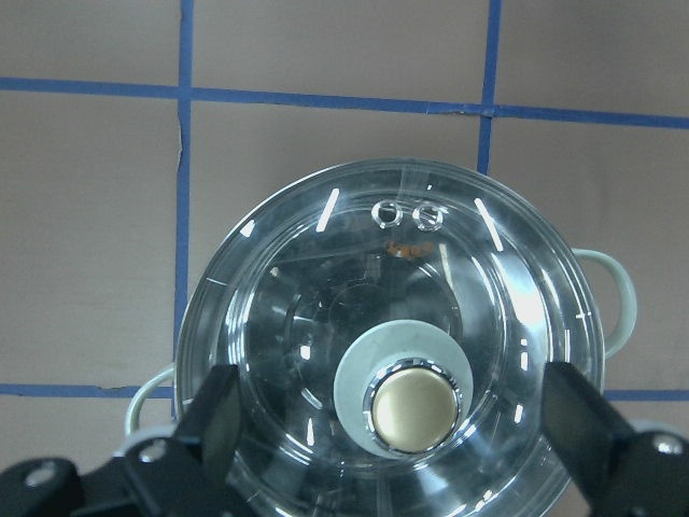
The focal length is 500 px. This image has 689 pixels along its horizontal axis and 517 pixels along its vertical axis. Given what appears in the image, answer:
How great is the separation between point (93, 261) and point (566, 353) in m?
0.33

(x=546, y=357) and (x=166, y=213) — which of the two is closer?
(x=546, y=357)

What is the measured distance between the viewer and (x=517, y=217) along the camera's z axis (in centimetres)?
24.3

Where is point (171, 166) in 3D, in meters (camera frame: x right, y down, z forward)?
(-0.134, -0.069, 0.377)

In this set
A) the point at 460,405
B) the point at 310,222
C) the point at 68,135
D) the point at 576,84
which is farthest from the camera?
the point at 576,84

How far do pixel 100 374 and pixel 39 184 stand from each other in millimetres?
148

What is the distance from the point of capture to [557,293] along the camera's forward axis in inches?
9.93

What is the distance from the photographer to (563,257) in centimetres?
24.5

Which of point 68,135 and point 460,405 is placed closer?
point 460,405

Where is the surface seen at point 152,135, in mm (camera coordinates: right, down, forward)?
(-148, -92, 374)

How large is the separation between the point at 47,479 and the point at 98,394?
0.32m

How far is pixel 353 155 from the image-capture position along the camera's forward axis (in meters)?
0.40

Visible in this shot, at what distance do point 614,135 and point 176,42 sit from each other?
0.36 meters

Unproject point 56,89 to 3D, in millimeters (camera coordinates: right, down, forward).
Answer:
(-217, -124, 367)

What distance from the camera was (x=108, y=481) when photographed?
97 millimetres

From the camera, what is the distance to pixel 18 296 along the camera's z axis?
0.37 meters

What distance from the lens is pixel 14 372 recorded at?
0.37 meters

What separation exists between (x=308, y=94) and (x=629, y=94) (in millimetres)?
266

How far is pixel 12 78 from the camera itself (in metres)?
0.36

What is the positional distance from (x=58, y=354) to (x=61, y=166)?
5.53 inches

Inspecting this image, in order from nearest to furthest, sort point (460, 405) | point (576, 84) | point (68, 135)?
point (460, 405)
point (68, 135)
point (576, 84)

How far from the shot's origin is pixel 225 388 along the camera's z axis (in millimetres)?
130

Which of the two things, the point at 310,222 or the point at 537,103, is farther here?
the point at 537,103
